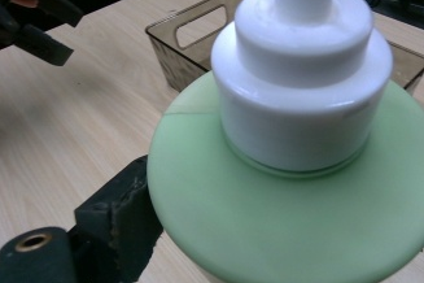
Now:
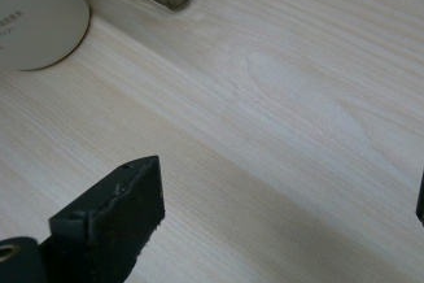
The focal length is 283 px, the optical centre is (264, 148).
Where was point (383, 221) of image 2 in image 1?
out of view
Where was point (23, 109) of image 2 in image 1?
[188, 264]
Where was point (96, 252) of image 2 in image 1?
on the gripper
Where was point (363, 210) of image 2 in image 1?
out of view
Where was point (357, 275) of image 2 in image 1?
out of view
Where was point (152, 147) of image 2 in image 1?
out of view
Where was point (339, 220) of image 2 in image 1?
out of view
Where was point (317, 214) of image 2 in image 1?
out of view
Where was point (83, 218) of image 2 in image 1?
on the gripper
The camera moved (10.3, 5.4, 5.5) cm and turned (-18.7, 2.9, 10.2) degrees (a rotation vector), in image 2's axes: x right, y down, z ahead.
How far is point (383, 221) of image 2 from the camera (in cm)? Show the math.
Same point in image 1: out of view, so can't triangulate
Estimated depth: about 15.7 cm
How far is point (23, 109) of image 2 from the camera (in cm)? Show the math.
Same point in image 1: (188, 264)
Lens distortion: small
Without the rotation = (188, 264) rotated by (18.7, -2.9, -10.2) degrees = (192, 179)
Shift in x = 192 - 23 = 169 px
Pixels from centre = 192 - 264 = -72 px
Depth = (focal length * move right - pixels from centre * move ahead) / shift = (283 * 10.3 - (-72) * 5.5) / 169 = (2914.9 - (-396)) / 169 = 3310.9 / 169 = 19.6 cm
